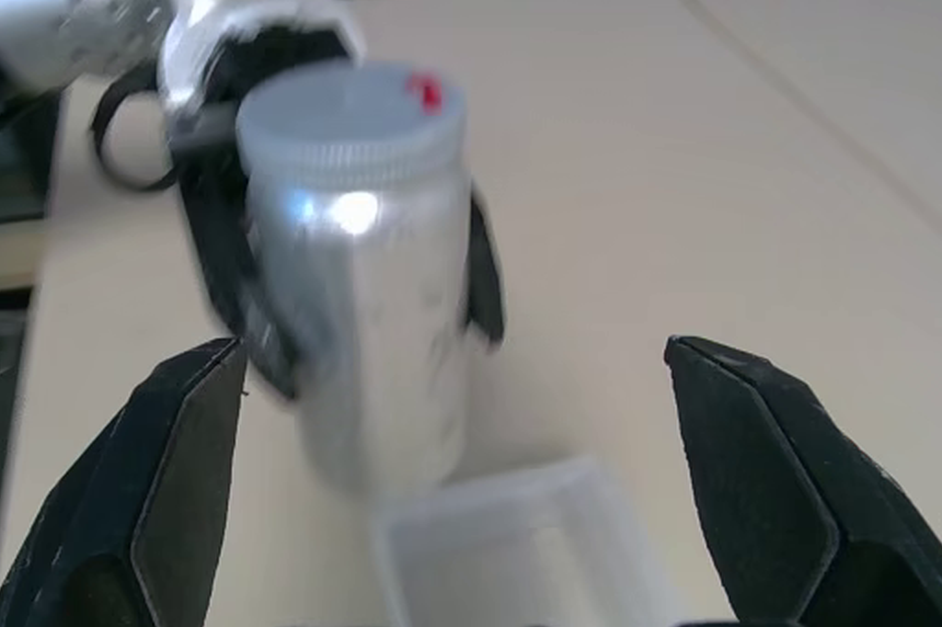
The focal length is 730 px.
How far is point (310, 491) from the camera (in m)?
0.333
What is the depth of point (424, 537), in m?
0.315
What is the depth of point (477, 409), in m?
0.370
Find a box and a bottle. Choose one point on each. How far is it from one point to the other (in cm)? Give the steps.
Box: at (514, 570), depth: about 30.9 cm
Bottle: at (357, 284), depth: about 16.7 cm
Difference in the image plane: about 13.0 cm
Depth difference = 30.9 - 16.7 = 14.2 cm
Total distance = sqrt(difference in the image plane^2 + depth difference^2) = sqrt(13.0^2 + 14.2^2) = 19.3 cm
